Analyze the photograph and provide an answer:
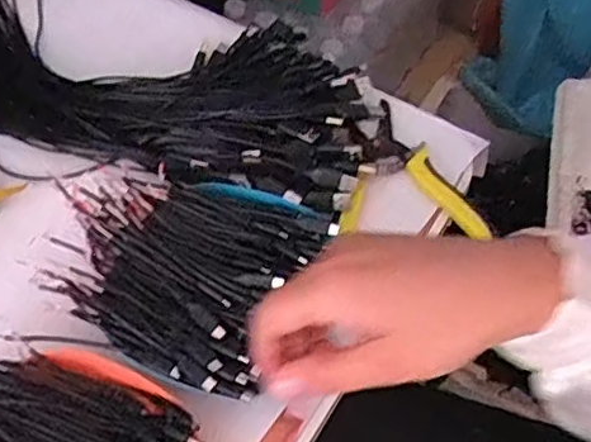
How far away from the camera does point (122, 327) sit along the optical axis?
432 millimetres

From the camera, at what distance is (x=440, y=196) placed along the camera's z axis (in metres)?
0.508

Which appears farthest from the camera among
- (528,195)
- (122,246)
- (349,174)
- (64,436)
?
(528,195)

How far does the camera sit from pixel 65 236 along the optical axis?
1.518 feet

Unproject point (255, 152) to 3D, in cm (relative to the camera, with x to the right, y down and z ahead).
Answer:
(-2.9, -4.9, 50.7)

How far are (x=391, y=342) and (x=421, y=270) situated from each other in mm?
35

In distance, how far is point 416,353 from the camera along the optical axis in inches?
12.53

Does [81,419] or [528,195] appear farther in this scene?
[528,195]

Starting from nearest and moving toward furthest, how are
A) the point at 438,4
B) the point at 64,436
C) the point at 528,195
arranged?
1. the point at 64,436
2. the point at 528,195
3. the point at 438,4

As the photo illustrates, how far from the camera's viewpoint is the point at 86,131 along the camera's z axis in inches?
21.00

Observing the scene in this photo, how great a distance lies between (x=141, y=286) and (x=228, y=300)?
5.5cm

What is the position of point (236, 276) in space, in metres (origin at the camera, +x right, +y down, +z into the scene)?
(-0.037, 0.035, 0.449)

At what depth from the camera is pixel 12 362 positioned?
424 mm

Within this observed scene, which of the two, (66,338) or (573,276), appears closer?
(573,276)

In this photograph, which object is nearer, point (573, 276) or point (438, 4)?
point (573, 276)

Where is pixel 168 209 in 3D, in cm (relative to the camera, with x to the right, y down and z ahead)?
(-8.5, -0.8, 47.3)

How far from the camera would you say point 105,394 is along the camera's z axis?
1.371ft

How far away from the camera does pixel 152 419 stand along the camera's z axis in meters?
0.404

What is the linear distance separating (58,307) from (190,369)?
9.5 centimetres

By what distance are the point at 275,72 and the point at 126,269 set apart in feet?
0.638

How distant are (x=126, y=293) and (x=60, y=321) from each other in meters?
0.043

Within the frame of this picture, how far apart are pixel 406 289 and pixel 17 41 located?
449 millimetres

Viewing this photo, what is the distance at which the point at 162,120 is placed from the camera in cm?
52.7
